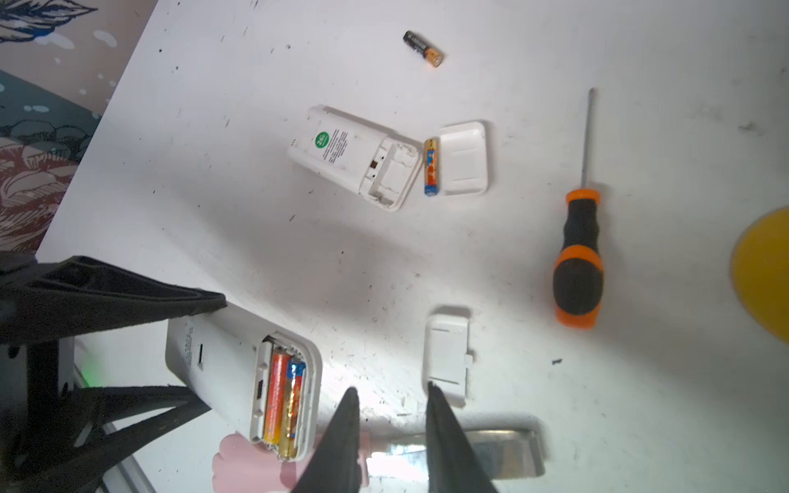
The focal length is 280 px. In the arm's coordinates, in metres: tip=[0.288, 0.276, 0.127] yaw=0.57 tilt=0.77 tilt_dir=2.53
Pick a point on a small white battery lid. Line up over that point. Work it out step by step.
Small white battery lid: at (446, 354)
Where the gripper would land: (445, 353)
Gap right in the image ≈ 0.000 m
Gap up in the image ≈ 0.000 m
Image right, in the arm's axes = (cos(yaw), sin(yaw)) = (cos(0.57), sin(0.57)) = (0.842, 0.540)
Image up, in the arm's axes = (-sin(yaw), cos(yaw)) = (-0.540, 0.842)
Move = gap right × image right + gap up × image up = 0.000 × (0.842, 0.540) + 0.000 × (-0.540, 0.842) = (0.000, 0.000) m
New position = tip + move = (0.288, 0.276) + (0.000, 0.000) = (0.288, 0.276) m
Length of the move = √(0.000² + 0.000²) = 0.000 m
Lined up already (within 0.02 m)? 0.000 < 0.02, so yes
